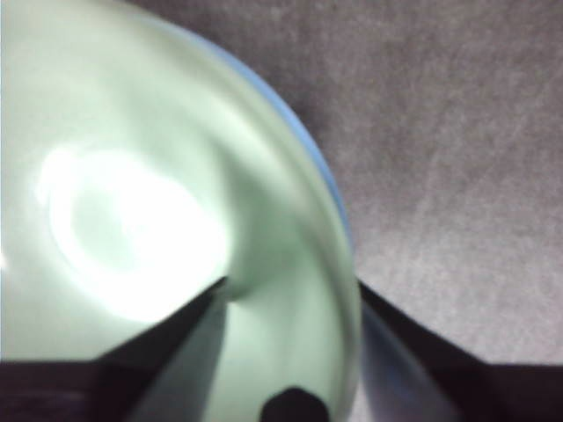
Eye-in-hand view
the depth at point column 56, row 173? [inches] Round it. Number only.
6
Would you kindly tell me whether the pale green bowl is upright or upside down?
The pale green bowl appears to be upright, with its inside facing the camera.
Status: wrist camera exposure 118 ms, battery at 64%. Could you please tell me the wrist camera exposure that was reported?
It was 118 ms.
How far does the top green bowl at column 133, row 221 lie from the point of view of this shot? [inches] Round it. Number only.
6
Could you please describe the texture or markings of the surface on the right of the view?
The surface is grey with a fine, mottled, speckled look.
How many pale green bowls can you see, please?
There is one pale green bowl in view.
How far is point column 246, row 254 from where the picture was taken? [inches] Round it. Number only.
5
